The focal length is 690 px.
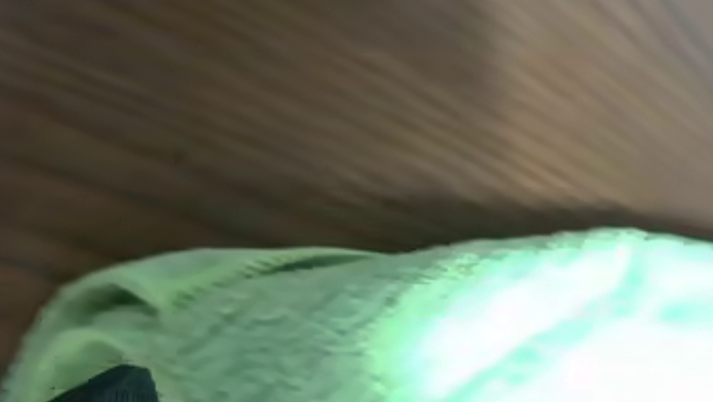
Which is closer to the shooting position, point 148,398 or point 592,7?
point 148,398

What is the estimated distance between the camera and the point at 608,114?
0.764ft

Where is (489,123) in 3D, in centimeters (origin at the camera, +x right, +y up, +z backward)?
(4.0, 2.4, -20.3)

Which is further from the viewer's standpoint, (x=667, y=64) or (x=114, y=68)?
(x=667, y=64)

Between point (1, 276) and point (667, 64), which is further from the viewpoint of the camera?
point (667, 64)

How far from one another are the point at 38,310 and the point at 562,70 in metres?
0.162

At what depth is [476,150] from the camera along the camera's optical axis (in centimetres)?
20.1

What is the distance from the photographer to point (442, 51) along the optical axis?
7.55 inches

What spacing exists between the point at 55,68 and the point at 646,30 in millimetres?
199

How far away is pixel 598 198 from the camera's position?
233 millimetres

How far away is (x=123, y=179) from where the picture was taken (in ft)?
0.492

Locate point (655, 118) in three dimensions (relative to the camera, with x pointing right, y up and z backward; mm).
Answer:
(115, 31, -248)

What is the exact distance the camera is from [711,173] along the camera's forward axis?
0.273 metres

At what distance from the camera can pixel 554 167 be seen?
0.720 ft

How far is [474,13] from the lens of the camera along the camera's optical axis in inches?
7.76

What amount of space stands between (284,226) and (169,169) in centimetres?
3.0

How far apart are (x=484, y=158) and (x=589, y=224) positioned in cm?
5.5
